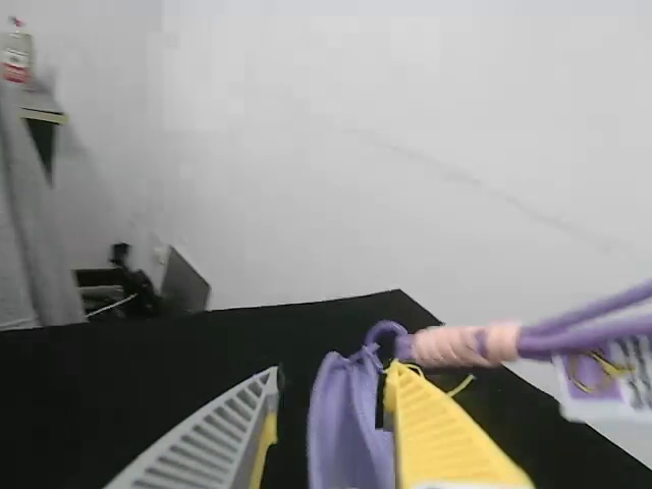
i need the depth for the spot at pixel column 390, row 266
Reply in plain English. About 878 mm from the camera.
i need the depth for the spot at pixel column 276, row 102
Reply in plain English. About 1112 mm from the camera.
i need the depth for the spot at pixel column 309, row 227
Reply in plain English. About 1047 mm from the camera.
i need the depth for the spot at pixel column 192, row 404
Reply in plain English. About 410 mm from the camera.
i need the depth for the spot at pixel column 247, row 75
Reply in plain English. About 1197 mm from the camera.
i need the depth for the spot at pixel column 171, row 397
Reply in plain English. About 412 mm from the camera.
